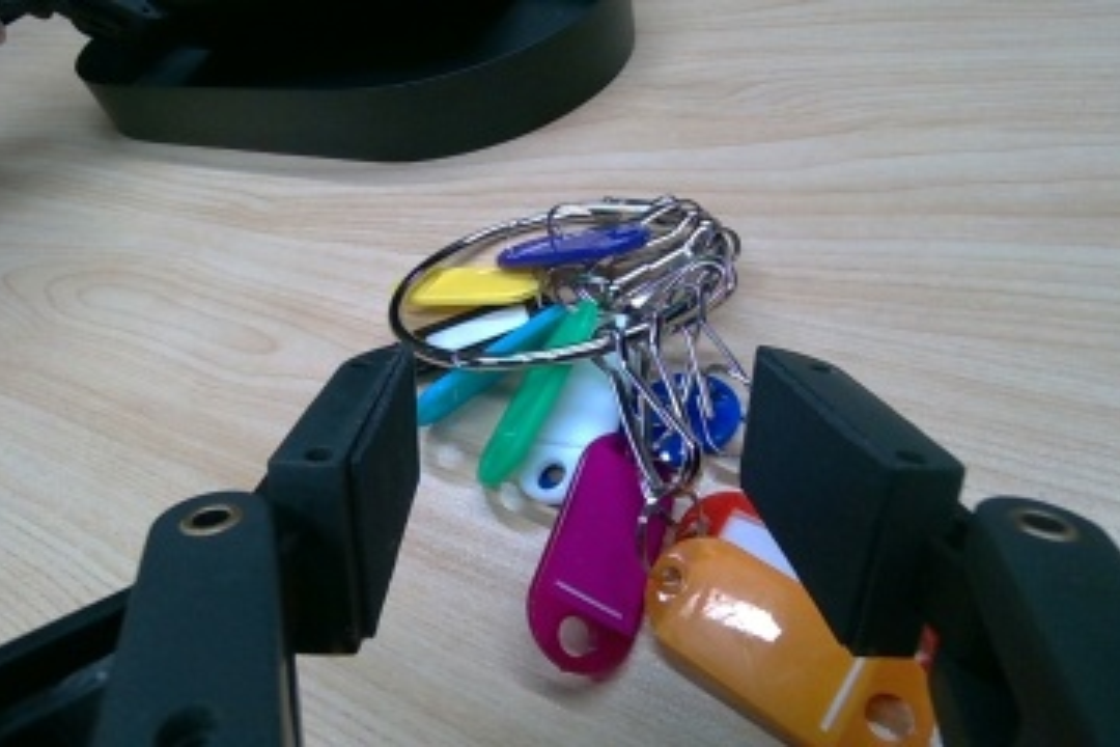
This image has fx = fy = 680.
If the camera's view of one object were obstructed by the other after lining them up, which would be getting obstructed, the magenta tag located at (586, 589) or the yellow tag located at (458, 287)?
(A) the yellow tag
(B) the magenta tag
(A) the yellow tag
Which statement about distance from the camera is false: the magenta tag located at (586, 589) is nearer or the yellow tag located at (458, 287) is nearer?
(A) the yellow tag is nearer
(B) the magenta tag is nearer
(A) the yellow tag is nearer
